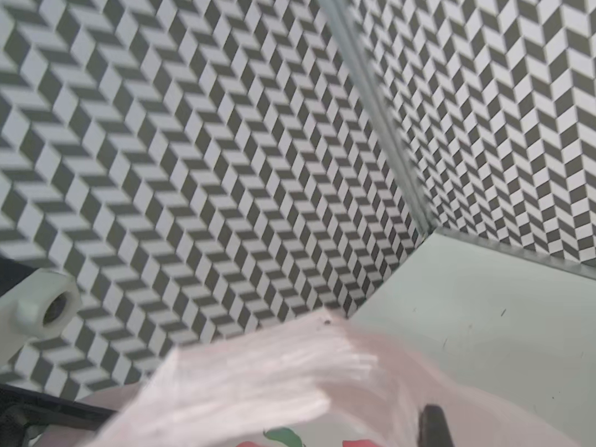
Prompt: what is distance of the surface at (482, 175) to the camera
Use a full sentence.
Response: Along the camera's viewing axis, the surface at (482, 175) is 51.6 centimetres out.

Prompt: What's the distance to the surface at (136, 129) from the camera position? Use a full sentence.
Response: The estimated depth of the surface at (136, 129) from the camera is 51.5 centimetres.

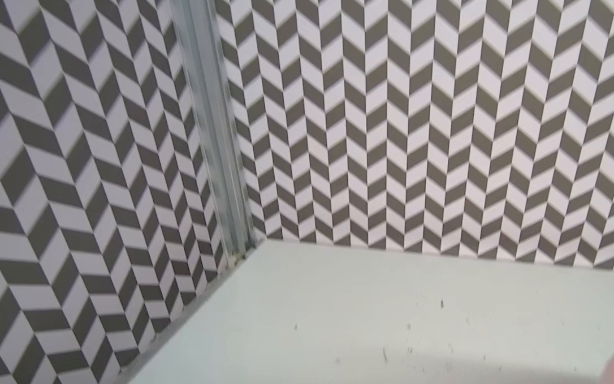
Prompt: what is distance of the surface at (176, 216) to the camera
Use a full sentence.
Response: Along the camera's viewing axis, the surface at (176, 216) is 47.5 centimetres out.

Prompt: What's the distance to the surface at (22, 208) from the camera position? Use a full sentence.
Response: The estimated depth of the surface at (22, 208) from the camera is 31.6 centimetres.

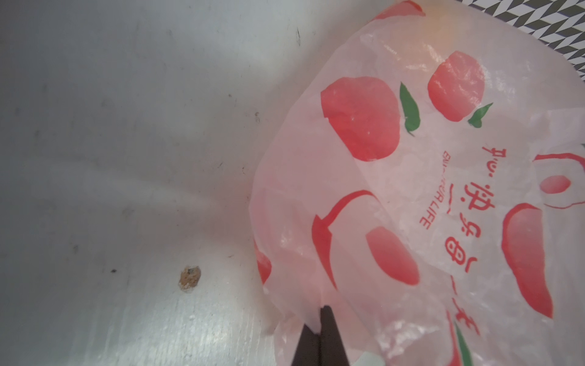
Prompt: what is distance of the surface at (126, 233) to the camera
Use a full sentence.
Response: Along the camera's viewing axis, the surface at (126, 233) is 9.3 centimetres out.

Prompt: What's the distance to the surface at (197, 106) from the camera position? Use a full sentence.
Response: The estimated depth of the surface at (197, 106) from the camera is 11.2 centimetres.

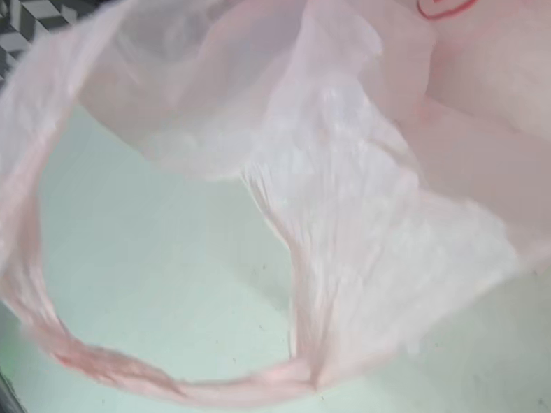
Prompt: what is distance of the surface at (490, 113) to the camera
Use a full sentence.
Response: Along the camera's viewing axis, the surface at (490, 113) is 29.7 centimetres out.

Prompt: What's the distance to the surface at (110, 248) from the camera position? Use a full sentence.
Response: The estimated depth of the surface at (110, 248) from the camera is 36.9 centimetres.

